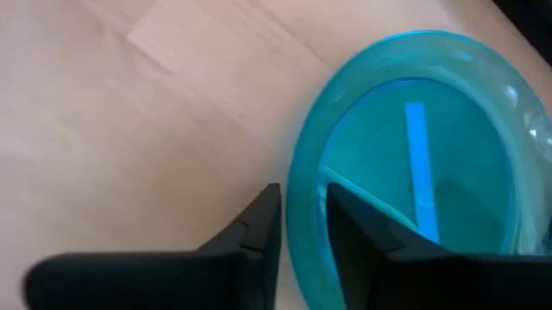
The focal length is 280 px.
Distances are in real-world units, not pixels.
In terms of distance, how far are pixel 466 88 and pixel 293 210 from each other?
109mm

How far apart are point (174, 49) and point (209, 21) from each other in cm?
1.9

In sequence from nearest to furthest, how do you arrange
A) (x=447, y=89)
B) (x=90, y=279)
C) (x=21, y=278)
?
1. (x=90, y=279)
2. (x=21, y=278)
3. (x=447, y=89)

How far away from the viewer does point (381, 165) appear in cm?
13.1

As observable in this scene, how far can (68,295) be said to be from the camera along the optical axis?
0.116 feet

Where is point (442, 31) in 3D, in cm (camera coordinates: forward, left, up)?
(13.9, -8.3, 6.2)

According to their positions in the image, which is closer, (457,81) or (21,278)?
(21,278)

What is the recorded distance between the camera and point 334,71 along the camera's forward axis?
131 mm

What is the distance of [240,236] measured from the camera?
65 millimetres

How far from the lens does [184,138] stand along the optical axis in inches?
4.38

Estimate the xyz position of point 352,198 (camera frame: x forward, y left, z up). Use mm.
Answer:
(90, -24, -14)

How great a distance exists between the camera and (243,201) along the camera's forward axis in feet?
0.38

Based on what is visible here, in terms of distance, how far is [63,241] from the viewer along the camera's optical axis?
0.10m

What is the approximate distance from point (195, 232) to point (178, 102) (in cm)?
5.2

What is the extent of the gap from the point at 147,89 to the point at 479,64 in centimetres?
15.9

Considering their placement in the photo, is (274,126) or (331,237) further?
(274,126)

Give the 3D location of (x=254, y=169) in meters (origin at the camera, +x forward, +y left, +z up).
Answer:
(0.119, 0.009, -0.006)

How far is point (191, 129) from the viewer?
4.42 inches

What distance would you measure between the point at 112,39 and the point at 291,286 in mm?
122

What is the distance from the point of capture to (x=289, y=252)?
0.386 feet

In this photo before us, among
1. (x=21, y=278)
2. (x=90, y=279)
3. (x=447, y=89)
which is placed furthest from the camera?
(x=447, y=89)

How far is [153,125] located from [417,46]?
0.12 metres

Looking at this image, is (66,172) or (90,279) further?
(66,172)
